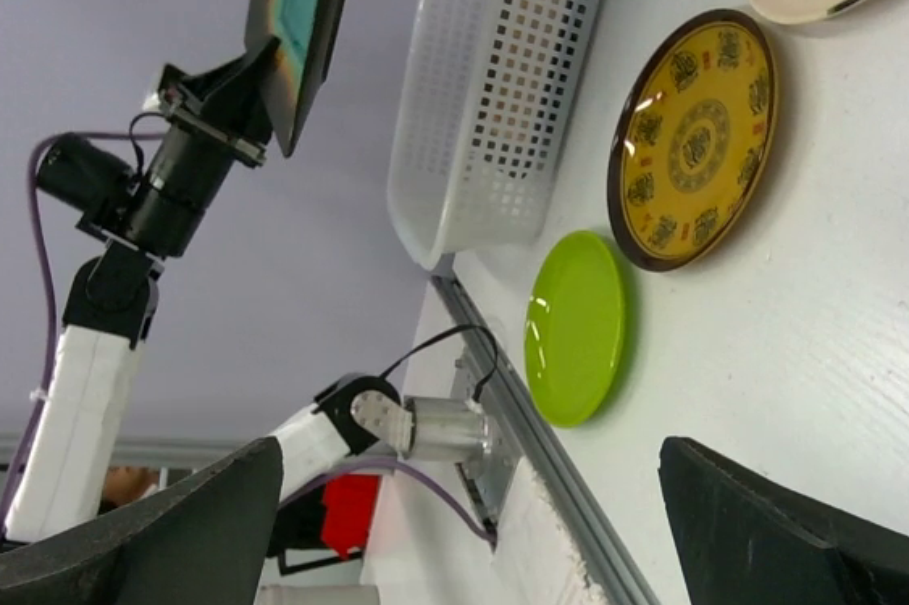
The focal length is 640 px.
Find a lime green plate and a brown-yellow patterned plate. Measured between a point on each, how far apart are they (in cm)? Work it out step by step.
Lime green plate: pixel (577, 305), depth ≈ 49.2 cm
Brown-yellow patterned plate: pixel (699, 113), depth ≈ 37.9 cm
Offset across the image ≈ 12.1 cm
Depth offset = 49.2 - 37.9 = 11.3 cm
Straight-line distance = sqrt(offset across the image^2 + depth offset^2) = sqrt(12.1^2 + 11.3^2) = 16.6 cm
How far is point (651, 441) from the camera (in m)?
0.401
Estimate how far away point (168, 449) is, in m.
0.892
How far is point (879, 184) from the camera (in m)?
0.269
